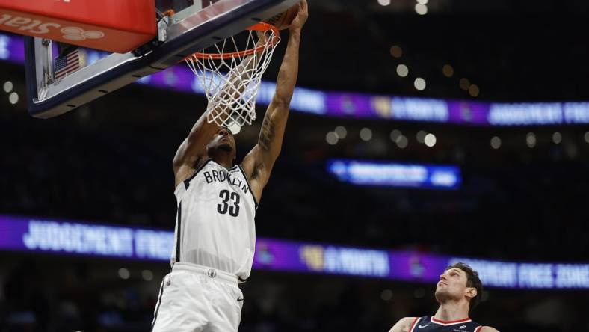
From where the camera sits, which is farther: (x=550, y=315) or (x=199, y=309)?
(x=550, y=315)

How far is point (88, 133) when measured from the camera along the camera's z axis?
16.7 meters

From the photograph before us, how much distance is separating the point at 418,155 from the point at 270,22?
2140 centimetres

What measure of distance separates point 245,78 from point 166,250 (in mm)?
9456

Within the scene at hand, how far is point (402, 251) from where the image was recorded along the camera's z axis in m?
18.0

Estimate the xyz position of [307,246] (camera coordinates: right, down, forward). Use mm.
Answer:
(253, 1554, 16469)

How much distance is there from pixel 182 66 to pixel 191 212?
15.4 metres

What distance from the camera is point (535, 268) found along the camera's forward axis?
64.2 ft

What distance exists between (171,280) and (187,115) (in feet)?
58.1

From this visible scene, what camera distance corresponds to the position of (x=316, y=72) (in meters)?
24.9

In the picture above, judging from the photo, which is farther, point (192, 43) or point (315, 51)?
point (315, 51)

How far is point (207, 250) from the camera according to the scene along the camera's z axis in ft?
14.7

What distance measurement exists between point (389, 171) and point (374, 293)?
13.5ft

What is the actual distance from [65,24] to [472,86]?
24.4 meters

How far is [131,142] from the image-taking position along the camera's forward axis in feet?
58.7

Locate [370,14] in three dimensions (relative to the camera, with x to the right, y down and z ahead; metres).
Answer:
(2.47, -4.94, 27.77)

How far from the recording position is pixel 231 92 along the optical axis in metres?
5.17

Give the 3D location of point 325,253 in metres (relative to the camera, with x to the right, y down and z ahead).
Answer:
(0.61, 1.72, 16.81)

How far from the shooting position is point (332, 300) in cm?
2048

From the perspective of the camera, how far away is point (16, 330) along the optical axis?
38.2 ft

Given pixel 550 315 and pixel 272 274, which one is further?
pixel 550 315

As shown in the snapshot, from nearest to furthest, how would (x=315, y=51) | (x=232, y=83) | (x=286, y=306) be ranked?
(x=232, y=83)
(x=286, y=306)
(x=315, y=51)

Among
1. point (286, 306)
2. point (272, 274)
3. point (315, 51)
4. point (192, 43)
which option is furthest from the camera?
point (315, 51)
